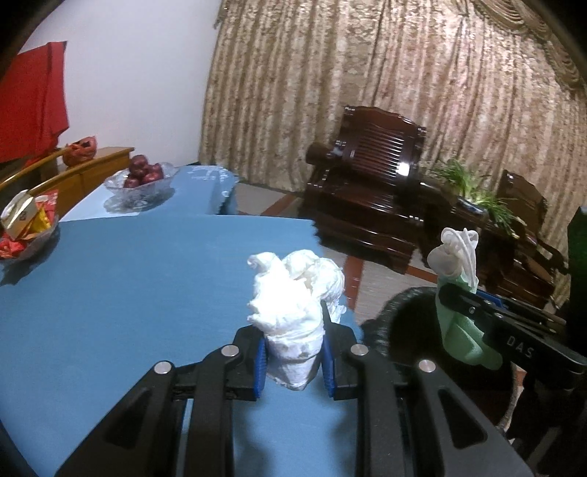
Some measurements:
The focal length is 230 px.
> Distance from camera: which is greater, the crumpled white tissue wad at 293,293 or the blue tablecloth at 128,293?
It's the blue tablecloth.
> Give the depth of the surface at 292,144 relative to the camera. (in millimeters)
Roughly 2021 millimeters from the viewpoint.
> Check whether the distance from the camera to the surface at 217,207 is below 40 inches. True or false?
True
